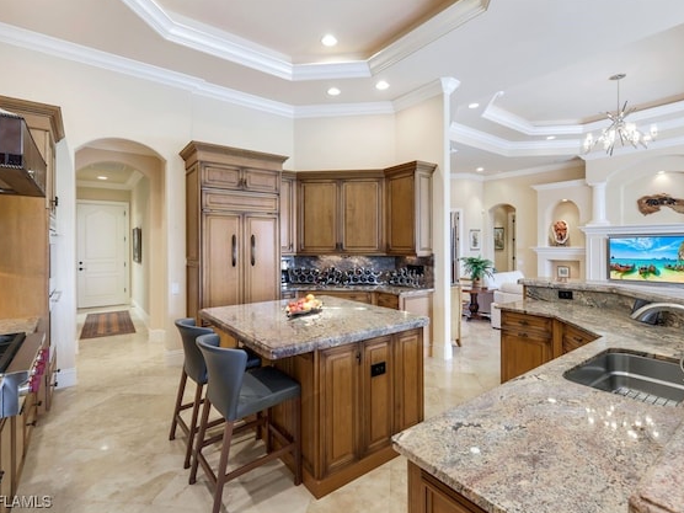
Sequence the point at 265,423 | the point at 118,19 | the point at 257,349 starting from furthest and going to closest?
the point at 118,19 → the point at 265,423 → the point at 257,349

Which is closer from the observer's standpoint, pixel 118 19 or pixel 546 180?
pixel 118 19

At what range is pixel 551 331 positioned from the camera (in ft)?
8.93

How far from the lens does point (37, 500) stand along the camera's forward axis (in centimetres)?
218

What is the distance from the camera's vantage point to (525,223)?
870cm

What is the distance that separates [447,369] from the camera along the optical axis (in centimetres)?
418

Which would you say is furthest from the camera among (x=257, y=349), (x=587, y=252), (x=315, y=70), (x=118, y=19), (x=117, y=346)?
(x=587, y=252)

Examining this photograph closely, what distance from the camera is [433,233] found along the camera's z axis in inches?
184

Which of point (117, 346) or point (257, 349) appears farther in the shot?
point (117, 346)

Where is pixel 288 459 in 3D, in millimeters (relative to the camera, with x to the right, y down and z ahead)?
(-341, 1313, 2368)

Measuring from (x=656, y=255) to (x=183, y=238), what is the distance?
8.11 metres

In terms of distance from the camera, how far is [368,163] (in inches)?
207

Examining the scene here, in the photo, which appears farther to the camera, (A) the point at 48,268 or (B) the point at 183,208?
(B) the point at 183,208

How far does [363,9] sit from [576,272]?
7112 millimetres

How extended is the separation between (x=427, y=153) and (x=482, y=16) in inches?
68.6

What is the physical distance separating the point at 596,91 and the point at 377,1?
12.5ft

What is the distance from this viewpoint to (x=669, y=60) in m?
4.24

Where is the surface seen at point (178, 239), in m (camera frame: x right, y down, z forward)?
(-1.98, -0.21, 4.53)

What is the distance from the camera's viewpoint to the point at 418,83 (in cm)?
448

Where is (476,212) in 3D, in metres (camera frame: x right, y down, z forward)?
(3.60, -1.18, 9.46)

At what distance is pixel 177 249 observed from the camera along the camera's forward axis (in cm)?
451

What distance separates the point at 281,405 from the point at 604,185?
768 centimetres

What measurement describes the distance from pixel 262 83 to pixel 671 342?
4.73 meters
